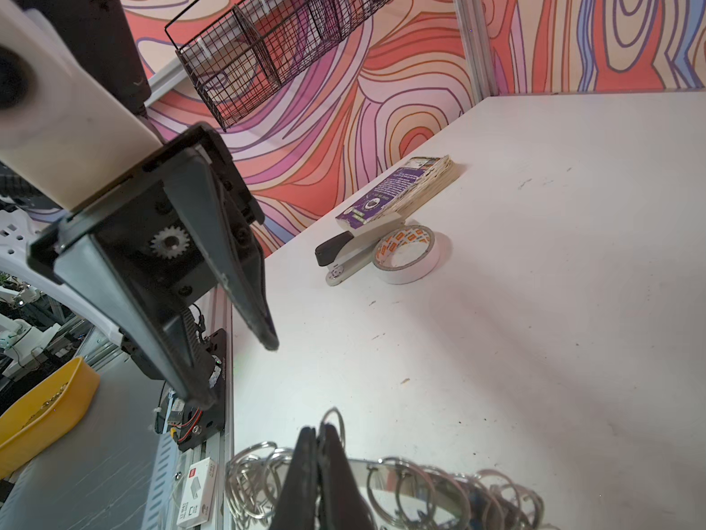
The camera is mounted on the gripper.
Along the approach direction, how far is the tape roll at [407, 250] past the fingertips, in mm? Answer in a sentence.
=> The tape roll at [407, 250] lies ahead of the gripper tips, along the gripper axis, by 333 mm.
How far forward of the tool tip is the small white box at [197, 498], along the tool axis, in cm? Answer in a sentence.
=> The along-axis distance from the fingertips to the small white box at [197, 498] works out to 12.5 cm.
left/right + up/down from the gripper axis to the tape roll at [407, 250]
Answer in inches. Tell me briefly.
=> You'd move 5.5 in right and 3.4 in down.
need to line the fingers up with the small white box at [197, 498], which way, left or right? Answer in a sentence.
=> Aligning the TCP with the small white box at [197, 498] requires a shift to the left.
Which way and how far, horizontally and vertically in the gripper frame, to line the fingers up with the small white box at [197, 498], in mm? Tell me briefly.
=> Go 121 mm left and 263 mm down.
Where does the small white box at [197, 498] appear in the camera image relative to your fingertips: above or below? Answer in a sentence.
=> In the camera image, the small white box at [197, 498] is below the fingertips.
